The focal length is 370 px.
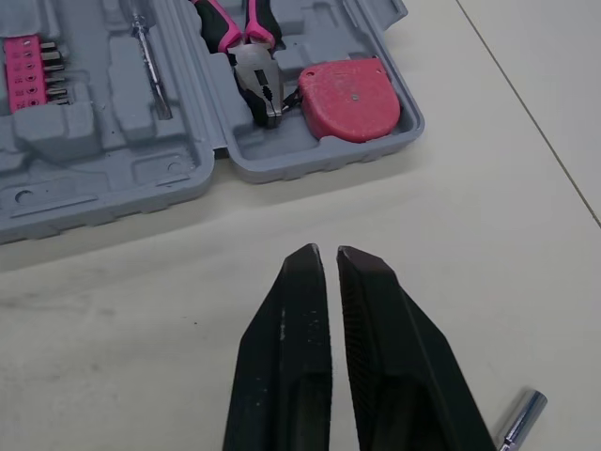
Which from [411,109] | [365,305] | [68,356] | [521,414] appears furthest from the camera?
[411,109]

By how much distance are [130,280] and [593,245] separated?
28.7 centimetres

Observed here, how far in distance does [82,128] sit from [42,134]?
0.056 ft

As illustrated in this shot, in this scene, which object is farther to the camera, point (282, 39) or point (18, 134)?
point (282, 39)

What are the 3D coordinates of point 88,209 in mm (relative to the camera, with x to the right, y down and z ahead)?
(-94, -9, 167)

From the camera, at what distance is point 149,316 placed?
174 millimetres

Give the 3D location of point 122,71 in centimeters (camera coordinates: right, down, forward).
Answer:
(-9.5, -8.6, 19.8)

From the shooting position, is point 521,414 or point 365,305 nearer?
point 365,305

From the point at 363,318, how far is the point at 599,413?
0.713 feet

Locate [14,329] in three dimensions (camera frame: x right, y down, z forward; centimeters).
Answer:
(-12.4, 4.4, 16.2)

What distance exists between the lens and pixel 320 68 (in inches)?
8.70

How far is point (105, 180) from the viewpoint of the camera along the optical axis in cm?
18.3

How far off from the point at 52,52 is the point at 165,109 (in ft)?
0.230

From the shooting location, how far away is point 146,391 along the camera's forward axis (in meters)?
0.162

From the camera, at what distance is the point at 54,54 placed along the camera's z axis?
0.645ft

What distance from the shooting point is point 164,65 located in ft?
0.674

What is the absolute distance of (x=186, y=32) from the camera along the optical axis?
21.5cm

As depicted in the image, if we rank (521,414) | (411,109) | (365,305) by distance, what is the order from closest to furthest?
(365,305)
(521,414)
(411,109)

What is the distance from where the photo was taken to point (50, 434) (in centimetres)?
15.1

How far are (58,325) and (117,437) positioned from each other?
56 millimetres

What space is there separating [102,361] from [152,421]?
0.034m

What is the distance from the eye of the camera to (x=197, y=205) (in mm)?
197
